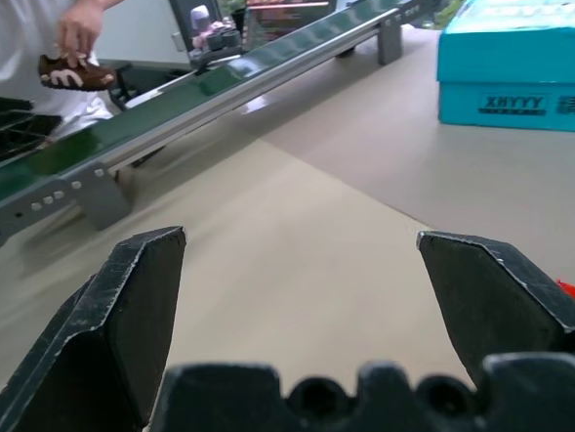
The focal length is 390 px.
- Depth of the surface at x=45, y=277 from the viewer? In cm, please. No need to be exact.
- 34 cm.
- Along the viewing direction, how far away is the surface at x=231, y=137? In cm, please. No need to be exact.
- 49 cm.
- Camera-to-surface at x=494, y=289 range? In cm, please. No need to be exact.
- 7 cm.
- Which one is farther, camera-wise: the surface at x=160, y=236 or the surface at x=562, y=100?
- The surface at x=562, y=100.
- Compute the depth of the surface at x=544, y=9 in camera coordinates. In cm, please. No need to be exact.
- 35 cm.
